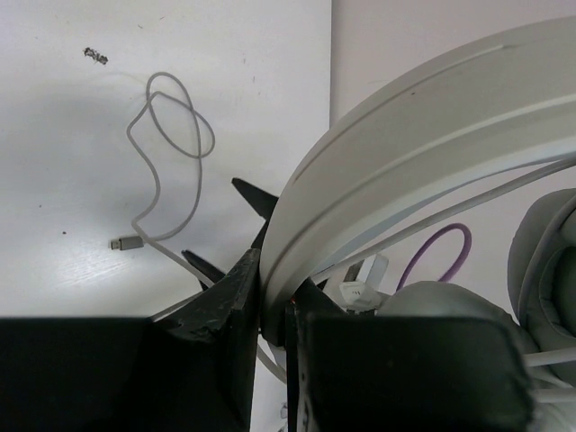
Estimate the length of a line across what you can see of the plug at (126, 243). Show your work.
Real span ≈ 4.4 cm
Edge pixels: (111, 247), (142, 240)
Apparent span = sqrt((142 - 111)^2 + (247 - 240)^2) = 32 px
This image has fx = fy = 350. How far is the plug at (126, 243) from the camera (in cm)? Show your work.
Depth = focal length * real span / apparent span = 350 * 4.4 / 32 = 48.1 cm
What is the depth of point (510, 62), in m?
0.076
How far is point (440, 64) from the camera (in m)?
0.084
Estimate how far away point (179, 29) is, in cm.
51.9
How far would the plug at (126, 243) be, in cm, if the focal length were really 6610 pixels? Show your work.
Depth = focal length * real span / apparent span = 6610 * 4.4 / 32 = 908.9 cm
